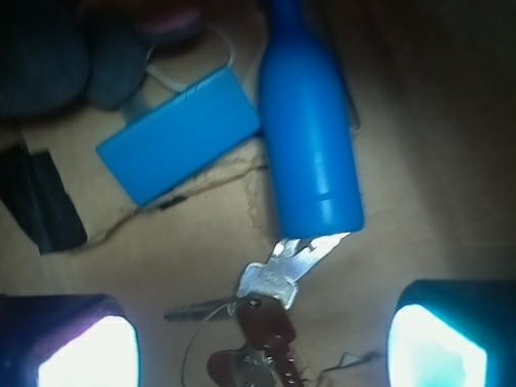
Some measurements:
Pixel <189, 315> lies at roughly 156 mm from the camera.
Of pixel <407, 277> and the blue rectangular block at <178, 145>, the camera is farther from pixel <407, 277>.
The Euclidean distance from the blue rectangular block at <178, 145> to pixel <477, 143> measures 116 mm.
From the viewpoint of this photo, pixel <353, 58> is 149 mm away.
